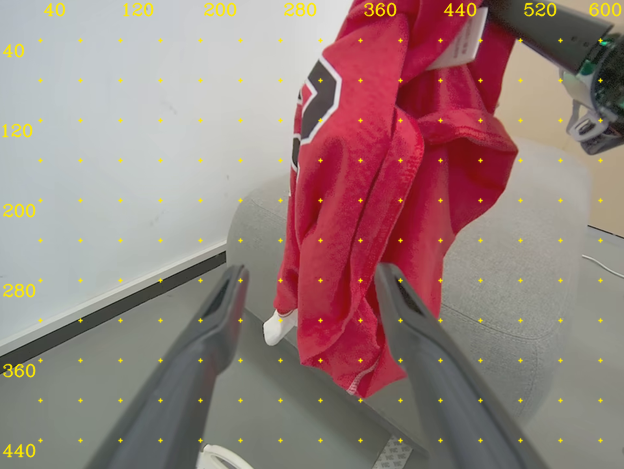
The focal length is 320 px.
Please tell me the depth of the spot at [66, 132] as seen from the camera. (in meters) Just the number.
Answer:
0.509
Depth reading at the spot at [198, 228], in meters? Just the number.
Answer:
0.802
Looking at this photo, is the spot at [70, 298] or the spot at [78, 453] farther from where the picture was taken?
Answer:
spot at [70, 298]
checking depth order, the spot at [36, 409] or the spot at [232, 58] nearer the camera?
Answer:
spot at [36, 409]
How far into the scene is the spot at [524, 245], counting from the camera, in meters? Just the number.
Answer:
0.471
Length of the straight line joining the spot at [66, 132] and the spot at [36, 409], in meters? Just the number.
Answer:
0.482
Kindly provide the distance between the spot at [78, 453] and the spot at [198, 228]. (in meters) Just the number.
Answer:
0.504
